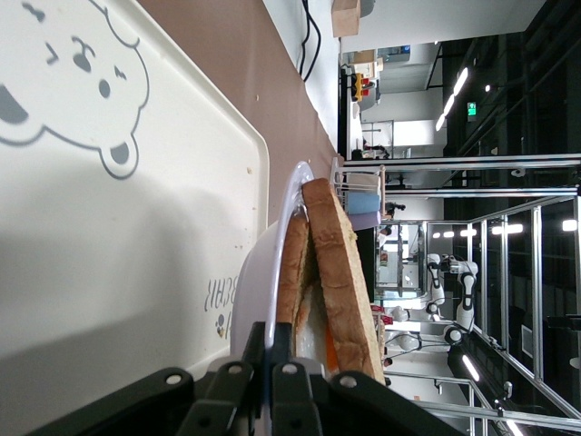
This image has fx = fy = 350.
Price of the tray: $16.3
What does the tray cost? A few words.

$16.3

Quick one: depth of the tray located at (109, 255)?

21.3 cm.

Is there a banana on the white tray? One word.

No

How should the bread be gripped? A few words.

Gently, without squashing it

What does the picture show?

A black gripper is close to sliced bread in a pale dish beside a white tray with a bear drawing, with white robot arms and metal frames in the background.

